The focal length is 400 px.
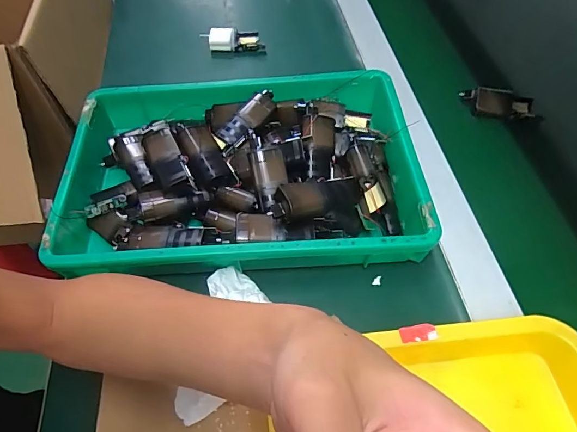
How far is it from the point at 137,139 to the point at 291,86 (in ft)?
0.646

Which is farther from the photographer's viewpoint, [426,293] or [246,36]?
[246,36]

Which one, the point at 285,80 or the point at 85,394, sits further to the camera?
the point at 285,80

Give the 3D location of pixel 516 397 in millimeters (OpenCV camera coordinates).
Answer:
(188, 150, 344)

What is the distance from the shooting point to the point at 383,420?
132 mm

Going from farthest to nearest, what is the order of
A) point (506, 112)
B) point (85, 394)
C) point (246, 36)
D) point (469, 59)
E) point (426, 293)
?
point (469, 59) > point (246, 36) > point (506, 112) > point (426, 293) > point (85, 394)

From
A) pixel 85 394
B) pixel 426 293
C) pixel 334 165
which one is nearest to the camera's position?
pixel 85 394

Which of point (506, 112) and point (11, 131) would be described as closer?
point (11, 131)

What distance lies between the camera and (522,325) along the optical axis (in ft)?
1.140

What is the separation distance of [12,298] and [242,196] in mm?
225

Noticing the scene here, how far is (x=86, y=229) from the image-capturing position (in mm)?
431

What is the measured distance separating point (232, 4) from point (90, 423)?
686mm

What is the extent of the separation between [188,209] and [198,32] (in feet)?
1.245

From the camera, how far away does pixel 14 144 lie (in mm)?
425

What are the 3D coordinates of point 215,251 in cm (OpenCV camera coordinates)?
(-6.6, 3.2, 35.6)

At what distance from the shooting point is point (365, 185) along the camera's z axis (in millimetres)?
417

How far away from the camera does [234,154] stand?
44.1 cm

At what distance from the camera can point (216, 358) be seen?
208 millimetres

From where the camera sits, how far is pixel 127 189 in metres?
0.426

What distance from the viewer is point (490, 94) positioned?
550mm

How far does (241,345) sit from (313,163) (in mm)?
266

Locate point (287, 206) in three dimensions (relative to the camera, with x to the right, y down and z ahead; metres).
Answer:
(-0.001, -0.009, 0.372)

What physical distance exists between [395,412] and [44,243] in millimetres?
350
